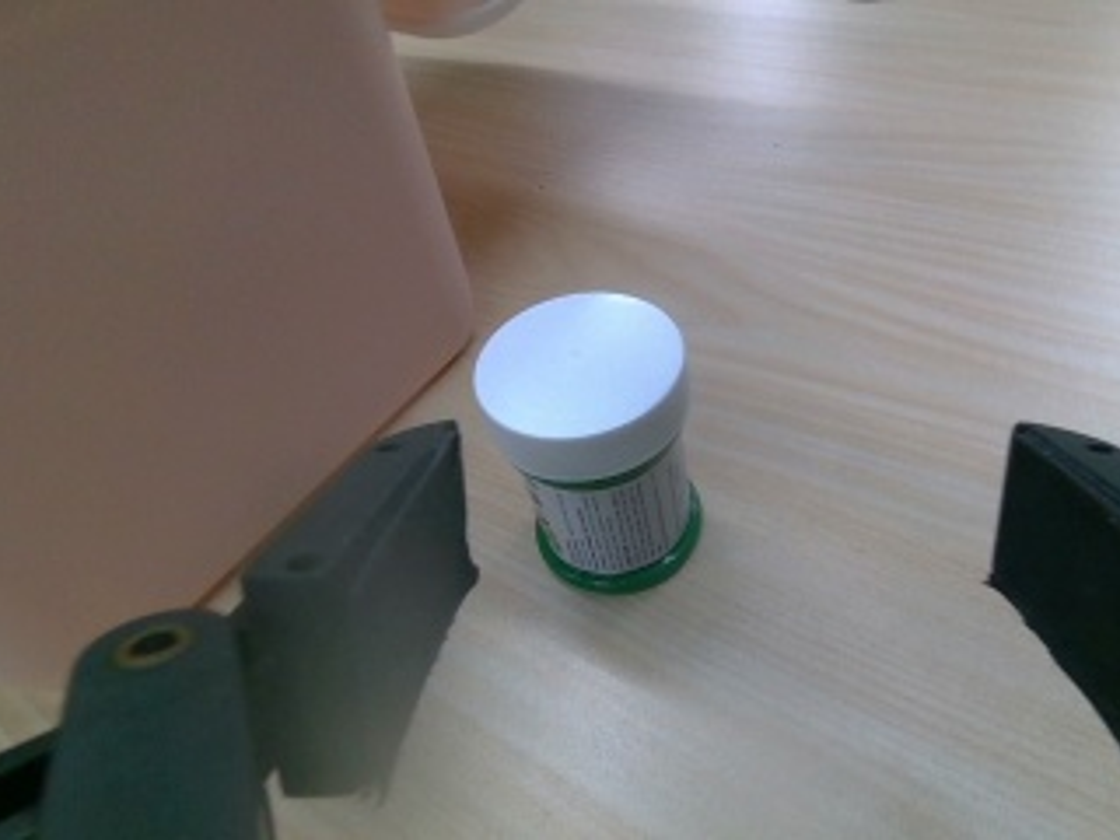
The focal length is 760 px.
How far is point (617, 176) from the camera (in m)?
0.29
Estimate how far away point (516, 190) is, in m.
0.29
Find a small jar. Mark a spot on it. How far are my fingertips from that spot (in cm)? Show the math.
Where the fingertips would meet: at (723, 463), depth ~ 11.2 cm
Small jar: at (579, 372), depth ~ 13.9 cm
Forward = object depth - fingertip depth = 13.9 - 11.2 = 2.7 cm
Right of the fingertips ~ -2.4 cm
Down from the fingertips ~ -1.5 cm
Straight-line distance = sqrt(forward**2 + right**2 + down**2) = sqrt(2.7**2 + (-2.4)**2 + (-1.5)**2) = 3.9 cm
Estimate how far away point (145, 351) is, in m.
0.14
